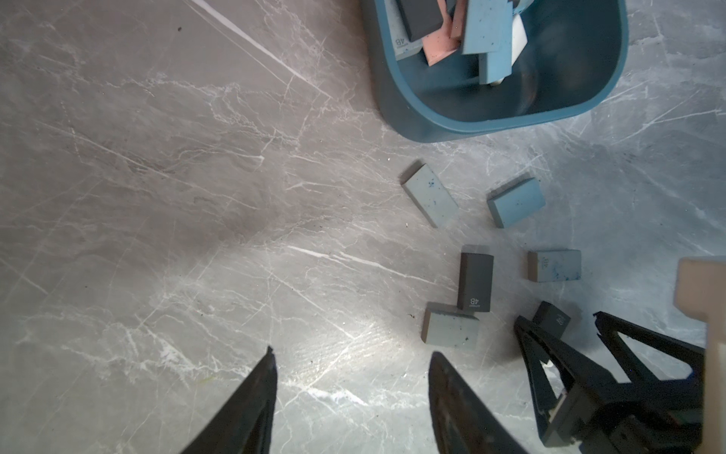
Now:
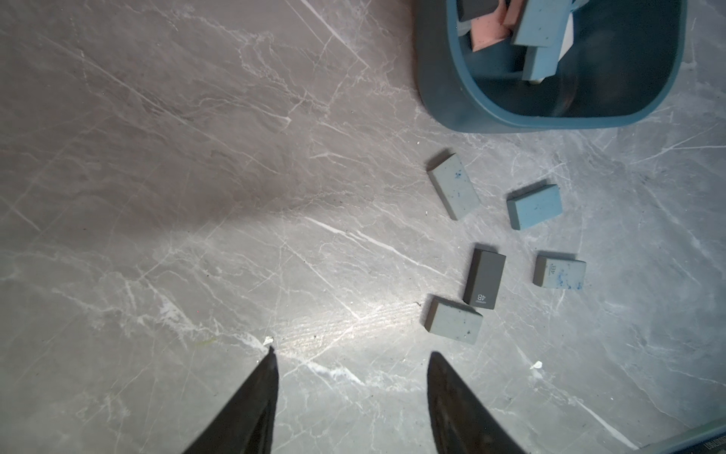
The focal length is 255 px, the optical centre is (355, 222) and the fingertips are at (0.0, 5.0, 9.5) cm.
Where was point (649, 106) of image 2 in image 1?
[603, 91]
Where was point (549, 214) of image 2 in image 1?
[533, 208]
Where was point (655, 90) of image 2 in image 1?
[608, 74]
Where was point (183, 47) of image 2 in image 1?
[160, 109]
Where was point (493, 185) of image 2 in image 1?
[470, 188]
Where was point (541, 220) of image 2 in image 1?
[526, 215]
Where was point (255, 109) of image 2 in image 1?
[230, 153]
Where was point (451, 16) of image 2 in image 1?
[387, 45]
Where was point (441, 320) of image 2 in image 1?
[436, 329]
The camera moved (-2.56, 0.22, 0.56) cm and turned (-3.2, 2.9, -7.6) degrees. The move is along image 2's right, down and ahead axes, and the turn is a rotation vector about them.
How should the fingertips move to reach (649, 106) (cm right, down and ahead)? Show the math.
Match in image 1: (603, 91)
Lens distortion: small
With the camera's turn undone = (603, 91) rotated by (3.2, -2.9, 7.6) degrees = (600, 112)
Disparity in x = 600 - 649 = -49 px
Pixels from centre = 600 - 355 = 245 px
Depth = (focal length × move right - pixels from centre × move ahead) / disparity = (255 × (-2.56) - 245 × 0.56) / (-49) = (-652.8 - 137.2) / (-49) = -790 / (-49) = 16.1 cm
Right of the camera ≈ 18.7 cm
Down from the camera ≈ -6.9 cm
Offset = (right, down, depth) - fingertips = (18.7, -6.9, 16.1) - (0.0, 5.0, 9.5) = (18.7, -11.9, 6.6) cm
Between the fingers? no
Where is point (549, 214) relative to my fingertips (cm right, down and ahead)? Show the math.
Match in image 1: (533, 208)
Lens distortion: small
With the camera's turn undone = (533, 208) rotated by (3.2, -2.9, 7.6) degrees = (516, 217)
Disparity in x = 516 - 549 = -33 px
Pixels from centre = 516 - 355 = 161 px
Depth = (focal length × move right - pixels from centre × move ahead) / disparity = (255 × (-2.56) - 161 × 0.56) / (-33) = (-652.8 - 90.16) / (-33) = -742.96 / (-33) = 22.5 cm
Right of the camera ≈ 17.3 cm
Down from the camera ≈ -0.7 cm
Offset = (right, down, depth) - fingertips = (17.3, -0.7, 22.5) - (0.0, 5.0, 9.5) = (17.3, -5.7, 13.0) cm
Between the fingers? no
